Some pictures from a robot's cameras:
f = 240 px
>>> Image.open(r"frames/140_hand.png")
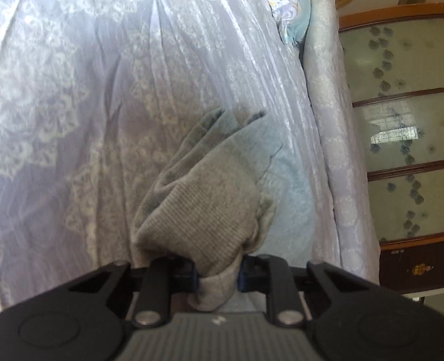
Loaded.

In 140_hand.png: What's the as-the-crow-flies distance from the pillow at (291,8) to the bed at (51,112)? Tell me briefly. About 61.3 cm, straight-line.
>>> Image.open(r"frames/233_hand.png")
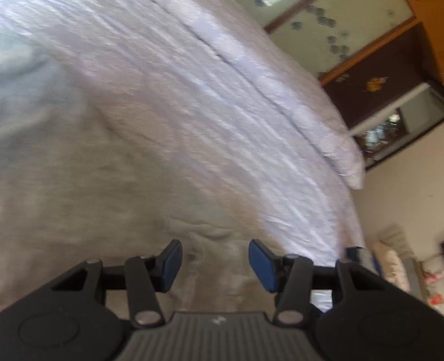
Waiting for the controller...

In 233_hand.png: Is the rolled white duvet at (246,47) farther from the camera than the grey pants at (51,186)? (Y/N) Y.
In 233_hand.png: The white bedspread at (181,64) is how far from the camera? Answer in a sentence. That's 48.0 cm.
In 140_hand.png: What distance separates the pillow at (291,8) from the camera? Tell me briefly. About 48.0 cm from the camera.
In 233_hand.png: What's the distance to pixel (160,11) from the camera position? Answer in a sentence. Its depth is about 57.3 cm.
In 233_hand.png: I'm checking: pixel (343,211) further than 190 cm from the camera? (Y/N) N.
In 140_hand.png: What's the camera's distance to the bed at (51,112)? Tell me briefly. 9.4 cm, roughly.
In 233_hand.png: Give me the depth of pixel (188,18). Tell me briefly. Roughly 62.4 cm.
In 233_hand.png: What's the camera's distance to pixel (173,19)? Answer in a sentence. Its depth is about 60.9 cm.
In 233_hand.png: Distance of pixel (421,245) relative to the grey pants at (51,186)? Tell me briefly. Just about 209.1 cm.
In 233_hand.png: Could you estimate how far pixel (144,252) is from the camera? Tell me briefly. Somewhere near 19.0 cm.
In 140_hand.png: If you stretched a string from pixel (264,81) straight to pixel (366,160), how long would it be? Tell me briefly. approx 190.2 cm
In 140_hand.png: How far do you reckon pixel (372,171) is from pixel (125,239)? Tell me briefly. Close to 218.3 cm.
